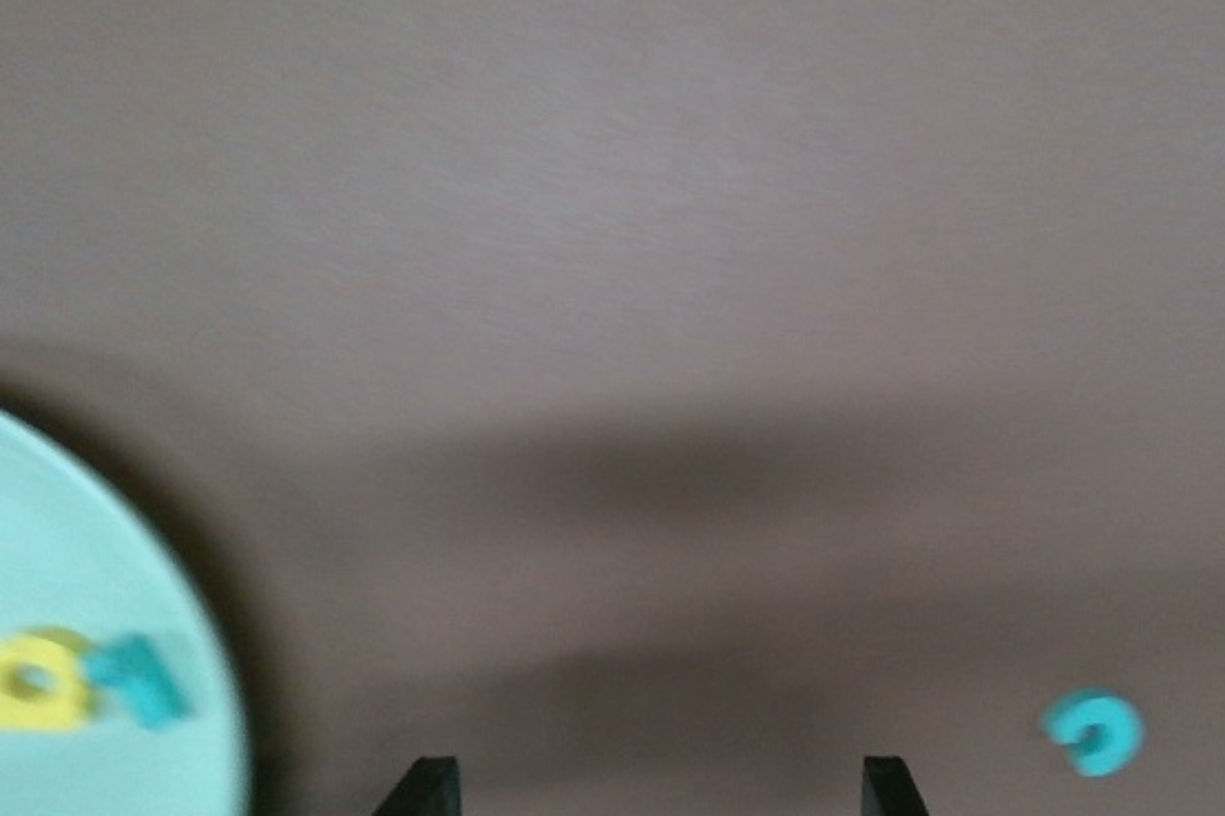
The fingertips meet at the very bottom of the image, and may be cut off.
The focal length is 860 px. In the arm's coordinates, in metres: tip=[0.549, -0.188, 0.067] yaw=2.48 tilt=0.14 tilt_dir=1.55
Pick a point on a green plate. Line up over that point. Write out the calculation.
Green plate: at (109, 812)
Going straight down, the gripper lands at: (654, 638)
Error right in the picture ≈ -0.144 m
Error up in the picture ≈ -0.036 m
Picture right, in the arm's axes = (cos(yaw), sin(yaw)) = (cos(2.48), sin(2.48)) = (-0.789, 0.614)
Picture up, in the arm's axes = (-sin(yaw), cos(yaw)) = (-0.614, -0.789)
Move = error right × picture right + error up × picture up = -0.144 × (-0.789, 0.614) + (-0.036) × (-0.614, -0.789) = (0.136, -0.060) m
Target = tip + move = (0.549, -0.188) + (0.136, -0.060) = (0.685, -0.248) m
Distance to move = √(0.136² + (-0.060)²) = 0.149 m
Lined up already (within 0.02 m)? 0.149 ≥ 0.02, so no
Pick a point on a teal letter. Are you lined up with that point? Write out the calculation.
Teal letter: at (147, 675)
Going straight down, the gripper lands at: (654, 638)
Error right in the picture ≈ -0.129 m
Error up in the picture ≈ 0.002 m
Picture right, in the arm's axes = (cos(yaw), sin(yaw)) = (cos(2.48), sin(2.48)) = (-0.789, 0.614)
Picture up, in the arm's axes = (-sin(yaw), cos(yaw)) = (-0.614, -0.789)
Move = error right × picture right + error up × picture up = -0.129 × (-0.789, 0.614) + 0.002 × (-0.614, -0.789) = (0.101, -0.081) m
Target = tip + move = (0.549, -0.188) + (0.101, -0.081) = (0.650, -0.269) m
Distance to move = √(0.101² + (-0.081)²) = 0.129 m
Lined up (within 0.02 m)? 0.129 ≥ 0.02, so no
